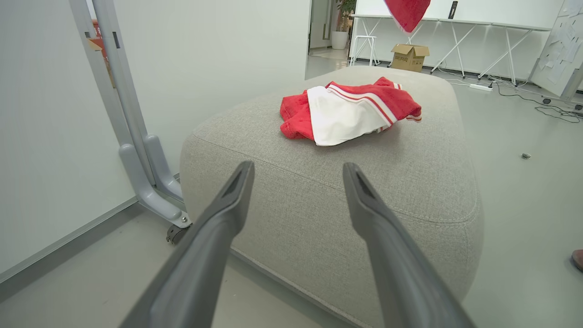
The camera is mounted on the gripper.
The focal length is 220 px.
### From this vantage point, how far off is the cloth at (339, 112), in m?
Around 0.370m

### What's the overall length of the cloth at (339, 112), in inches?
Around 7.9in

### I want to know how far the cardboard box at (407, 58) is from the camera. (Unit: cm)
Around 280.7cm

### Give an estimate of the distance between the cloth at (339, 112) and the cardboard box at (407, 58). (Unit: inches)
Around 119.8in

